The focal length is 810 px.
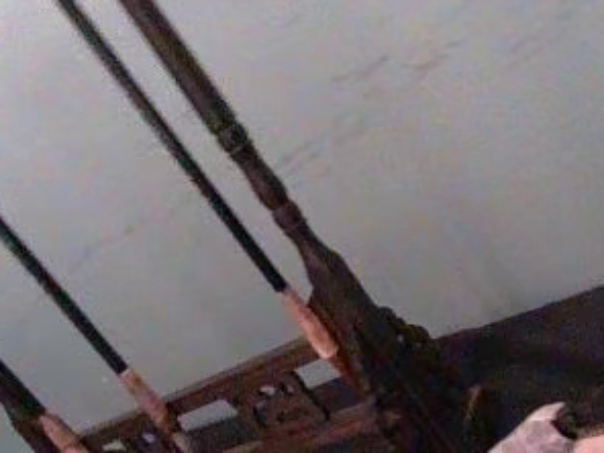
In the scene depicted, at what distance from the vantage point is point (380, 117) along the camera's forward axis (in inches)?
19.05

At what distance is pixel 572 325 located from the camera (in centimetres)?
44.5

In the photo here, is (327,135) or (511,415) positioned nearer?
(511,415)

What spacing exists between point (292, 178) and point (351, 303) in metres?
0.19

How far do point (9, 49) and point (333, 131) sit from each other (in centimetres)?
24.0

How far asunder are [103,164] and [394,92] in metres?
0.23

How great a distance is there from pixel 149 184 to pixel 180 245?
52 millimetres

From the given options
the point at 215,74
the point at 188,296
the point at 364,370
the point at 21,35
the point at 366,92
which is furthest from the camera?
the point at 188,296

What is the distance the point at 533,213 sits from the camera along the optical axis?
1.556 ft

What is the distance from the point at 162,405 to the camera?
43.4cm

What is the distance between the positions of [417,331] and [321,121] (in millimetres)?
165

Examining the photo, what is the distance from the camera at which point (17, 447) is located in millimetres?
866

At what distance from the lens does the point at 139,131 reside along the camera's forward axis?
0.57 meters

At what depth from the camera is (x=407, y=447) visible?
13.87 inches

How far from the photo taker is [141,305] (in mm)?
662

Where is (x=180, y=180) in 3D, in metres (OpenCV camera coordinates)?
(-0.084, -0.031, 0.574)

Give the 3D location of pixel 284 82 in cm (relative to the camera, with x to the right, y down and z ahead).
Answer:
(-1.0, -8.7, 50.0)

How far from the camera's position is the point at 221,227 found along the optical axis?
581mm

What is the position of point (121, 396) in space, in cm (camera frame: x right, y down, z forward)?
(-16.5, 15.7, 74.1)

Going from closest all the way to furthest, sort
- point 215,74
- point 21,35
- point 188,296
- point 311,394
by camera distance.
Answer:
1. point 311,394
2. point 215,74
3. point 21,35
4. point 188,296

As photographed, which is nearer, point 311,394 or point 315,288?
point 315,288

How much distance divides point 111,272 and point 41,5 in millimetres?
212
